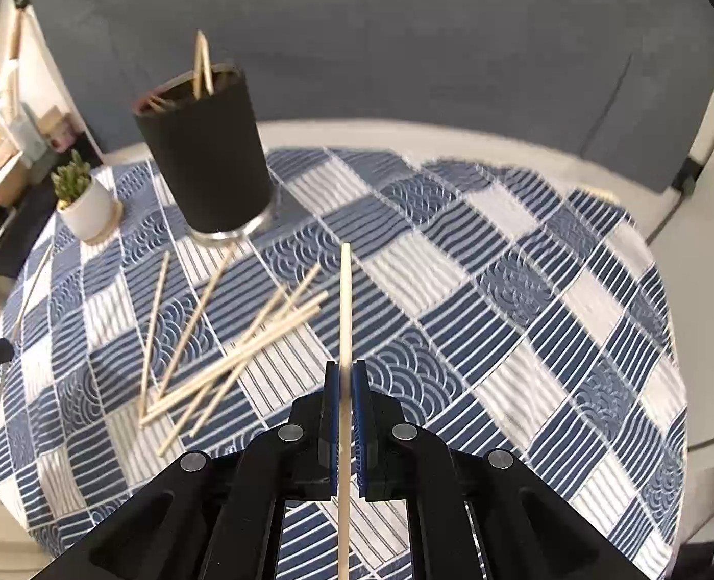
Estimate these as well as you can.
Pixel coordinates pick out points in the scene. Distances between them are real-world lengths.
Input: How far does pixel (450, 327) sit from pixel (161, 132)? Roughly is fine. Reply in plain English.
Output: The estimated distance from pixel (450, 327) to pixel (161, 132) is 29 cm.
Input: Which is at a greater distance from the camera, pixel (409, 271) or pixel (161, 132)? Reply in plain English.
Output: Between pixel (409, 271) and pixel (161, 132), the one lying at greater depth is pixel (409, 271).
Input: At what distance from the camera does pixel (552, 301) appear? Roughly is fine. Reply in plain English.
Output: The depth of pixel (552, 301) is 27 cm.
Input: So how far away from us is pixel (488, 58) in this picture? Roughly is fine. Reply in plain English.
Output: From the look of it, pixel (488, 58) is 30 cm from the camera.
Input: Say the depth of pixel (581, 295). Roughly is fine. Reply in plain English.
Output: Looking through the camera, pixel (581, 295) is about 28 cm away.
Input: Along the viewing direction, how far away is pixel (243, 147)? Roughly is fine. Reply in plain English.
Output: Relative to the camera, pixel (243, 147) sits at a depth of 25 cm.
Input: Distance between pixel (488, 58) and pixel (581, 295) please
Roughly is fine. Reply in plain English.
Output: A string stretched from pixel (488, 58) to pixel (581, 295) would measure 31 cm.
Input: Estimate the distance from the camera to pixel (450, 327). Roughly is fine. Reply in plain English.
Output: Pixel (450, 327) lies at roughly 26 cm from the camera.
